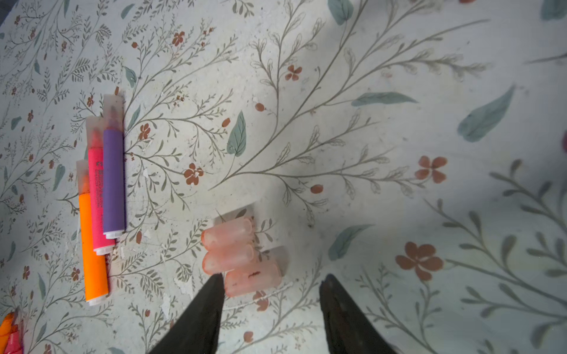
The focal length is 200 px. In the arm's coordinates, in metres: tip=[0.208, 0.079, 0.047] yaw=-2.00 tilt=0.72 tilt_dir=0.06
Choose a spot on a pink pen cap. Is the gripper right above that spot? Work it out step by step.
Pink pen cap: at (257, 277)
Where the gripper would land: (293, 264)
Error right in the image ≈ -0.019 m
Error up in the image ≈ -0.006 m
Image right, in the arm's axes = (cos(yaw), sin(yaw)) = (cos(-2.00), sin(-2.00)) = (-0.416, -0.909)
Image up, in the arm's axes = (-sin(yaw), cos(yaw)) = (0.909, -0.416)
Move = error right × image right + error up × image up = -0.019 × (-0.416, -0.909) + (-0.006) × (0.909, -0.416) = (0.002, 0.020) m
New position = tip + move = (0.208, 0.079) + (0.002, 0.020) = (0.210, 0.099) m
Distance to move = √(0.002² + 0.020²) = 0.02010 m
Lined up (within 0.02 m)? 0.02010 ≥ 0.02, so no
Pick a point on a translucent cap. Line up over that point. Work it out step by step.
Translucent cap: at (113, 106)
Where the gripper would land: (293, 264)
Error right in the image ≈ -0.180 m
Error up in the image ≈ 0.129 m
Image right, in the arm's axes = (cos(yaw), sin(yaw)) = (cos(-2.00), sin(-2.00)) = (-0.416, -0.909)
Image up, in the arm's axes = (-sin(yaw), cos(yaw)) = (0.909, -0.416)
Move = error right × image right + error up × image up = -0.180 × (-0.416, -0.909) + 0.129 × (0.909, -0.416) = (0.192, 0.110) m
New position = tip + move = (0.208, 0.079) + (0.192, 0.110) = (0.400, 0.189) m
Distance to move = √(0.192² + 0.110²) = 0.221 m
Lined up before moving (within 0.02 m)? 0.221 ≥ 0.02, so no
